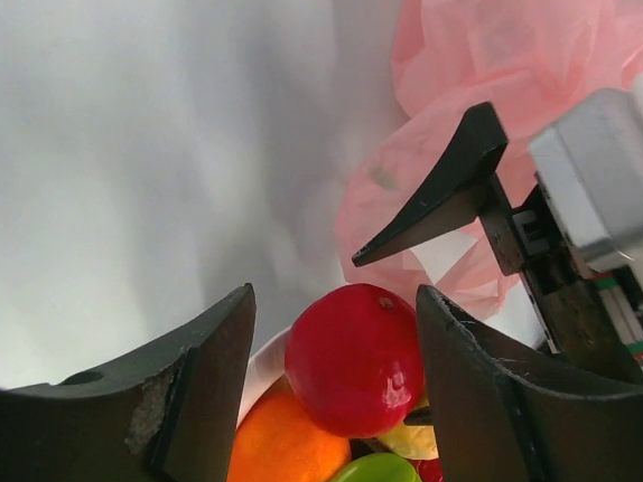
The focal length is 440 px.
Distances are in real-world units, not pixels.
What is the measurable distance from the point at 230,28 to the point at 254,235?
0.368 ft

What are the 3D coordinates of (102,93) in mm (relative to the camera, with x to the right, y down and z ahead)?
(-96, -65, 195)

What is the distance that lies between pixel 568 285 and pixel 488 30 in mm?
148

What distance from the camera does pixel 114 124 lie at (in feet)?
0.659

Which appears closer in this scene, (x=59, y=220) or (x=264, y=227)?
(x=59, y=220)

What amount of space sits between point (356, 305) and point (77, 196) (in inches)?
5.32

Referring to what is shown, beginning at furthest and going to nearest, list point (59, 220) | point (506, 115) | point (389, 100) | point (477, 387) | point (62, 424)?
point (389, 100) → point (506, 115) → point (59, 220) → point (477, 387) → point (62, 424)

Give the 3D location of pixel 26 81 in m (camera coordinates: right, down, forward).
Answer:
(-0.117, -0.063, 0.177)

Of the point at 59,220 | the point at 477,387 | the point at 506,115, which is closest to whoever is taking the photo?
the point at 477,387

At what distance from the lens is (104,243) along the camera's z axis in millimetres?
208

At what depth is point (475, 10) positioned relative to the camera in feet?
0.772

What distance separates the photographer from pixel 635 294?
0.145 m

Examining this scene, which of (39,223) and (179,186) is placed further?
(179,186)

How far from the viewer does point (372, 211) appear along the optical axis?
0.938ft

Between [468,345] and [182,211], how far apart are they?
0.177 meters

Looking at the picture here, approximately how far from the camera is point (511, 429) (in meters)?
0.065

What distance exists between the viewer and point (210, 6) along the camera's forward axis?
0.218 meters

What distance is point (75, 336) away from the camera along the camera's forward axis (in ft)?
0.679

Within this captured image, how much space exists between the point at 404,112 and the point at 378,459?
0.237m

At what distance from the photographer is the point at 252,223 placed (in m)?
0.260

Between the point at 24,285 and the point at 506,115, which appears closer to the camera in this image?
the point at 24,285

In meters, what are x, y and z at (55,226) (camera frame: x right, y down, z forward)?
(-0.115, -0.006, 0.193)
